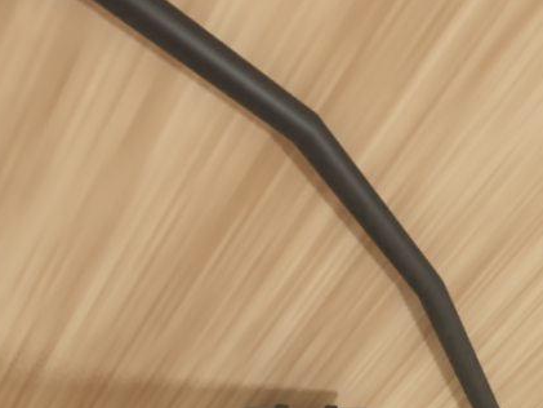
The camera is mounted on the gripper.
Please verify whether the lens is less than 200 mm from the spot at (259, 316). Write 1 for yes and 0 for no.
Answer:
1
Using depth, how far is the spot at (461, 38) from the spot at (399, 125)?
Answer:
About 14 mm, straight-line.
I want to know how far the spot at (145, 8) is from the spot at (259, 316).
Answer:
approx 52 mm
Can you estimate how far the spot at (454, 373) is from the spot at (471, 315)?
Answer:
14 mm or so.
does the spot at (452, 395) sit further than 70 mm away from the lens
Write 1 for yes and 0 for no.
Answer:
1
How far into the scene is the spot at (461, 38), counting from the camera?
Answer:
About 82 mm from the camera.
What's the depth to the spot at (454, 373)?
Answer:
Close to 119 mm.
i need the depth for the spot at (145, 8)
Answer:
It's 66 mm away.
